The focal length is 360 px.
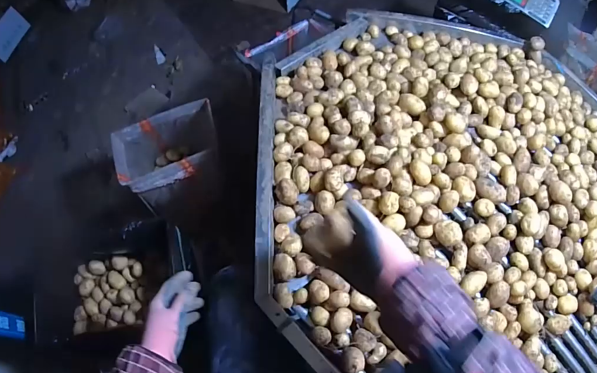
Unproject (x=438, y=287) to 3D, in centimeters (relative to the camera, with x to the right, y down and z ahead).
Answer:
(14.2, 9.8, 33.3)

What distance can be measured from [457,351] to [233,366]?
13.65 inches

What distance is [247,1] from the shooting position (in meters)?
1.91

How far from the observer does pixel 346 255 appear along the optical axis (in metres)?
0.44

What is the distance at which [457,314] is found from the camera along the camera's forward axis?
315 millimetres

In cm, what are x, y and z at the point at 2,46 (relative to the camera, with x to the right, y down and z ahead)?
(-174.8, -91.1, 149.5)

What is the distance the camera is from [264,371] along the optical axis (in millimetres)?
496

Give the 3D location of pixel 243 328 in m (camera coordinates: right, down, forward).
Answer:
(-0.086, 0.220, 0.526)

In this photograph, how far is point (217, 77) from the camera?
1.71 m

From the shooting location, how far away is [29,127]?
1.56m

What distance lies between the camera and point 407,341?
32.8cm

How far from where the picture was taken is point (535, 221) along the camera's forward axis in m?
0.56

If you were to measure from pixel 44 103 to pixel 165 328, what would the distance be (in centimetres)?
185.4

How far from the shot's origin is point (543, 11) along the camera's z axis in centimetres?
107.6
